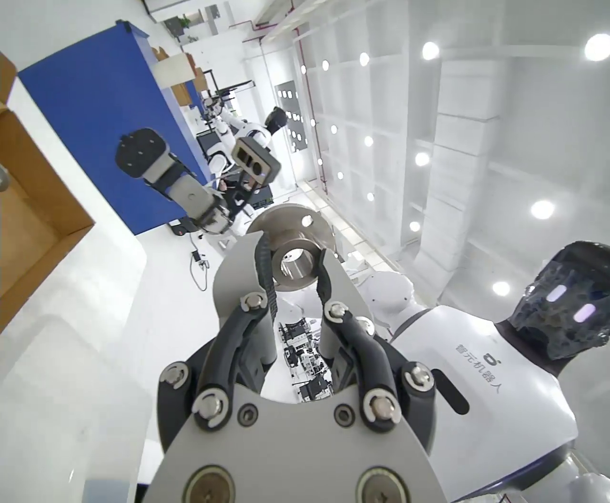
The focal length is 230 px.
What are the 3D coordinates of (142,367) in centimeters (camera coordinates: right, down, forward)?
(-89.6, 64.4, 127.2)

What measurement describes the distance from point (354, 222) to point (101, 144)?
20.137 feet

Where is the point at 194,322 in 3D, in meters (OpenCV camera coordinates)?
(-1.002, 0.639, 2.196)

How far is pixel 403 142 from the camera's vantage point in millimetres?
3756

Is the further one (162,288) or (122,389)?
(162,288)

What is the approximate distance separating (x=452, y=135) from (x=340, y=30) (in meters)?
3.060

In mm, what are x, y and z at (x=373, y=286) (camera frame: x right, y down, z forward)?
(183, 70, 541)

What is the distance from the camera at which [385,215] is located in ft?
16.405

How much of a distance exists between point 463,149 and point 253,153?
383.6 cm

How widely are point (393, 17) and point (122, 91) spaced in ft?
13.829

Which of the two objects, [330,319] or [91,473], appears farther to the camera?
[91,473]

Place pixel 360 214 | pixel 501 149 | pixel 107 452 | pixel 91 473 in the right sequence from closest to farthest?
pixel 91 473
pixel 107 452
pixel 501 149
pixel 360 214

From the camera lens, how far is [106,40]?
58.9 cm

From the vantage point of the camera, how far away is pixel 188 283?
2395 millimetres

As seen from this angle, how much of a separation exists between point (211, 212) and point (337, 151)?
6167 mm

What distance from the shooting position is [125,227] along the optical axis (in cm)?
62.2

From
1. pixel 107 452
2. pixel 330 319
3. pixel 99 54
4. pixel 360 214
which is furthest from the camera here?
pixel 360 214

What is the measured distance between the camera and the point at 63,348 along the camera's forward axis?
0.321 m

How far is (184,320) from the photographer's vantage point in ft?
6.608

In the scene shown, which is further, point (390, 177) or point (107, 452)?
point (390, 177)

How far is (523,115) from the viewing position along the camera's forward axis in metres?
2.332

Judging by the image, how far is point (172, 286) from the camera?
2.020 m

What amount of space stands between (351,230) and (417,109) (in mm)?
3479
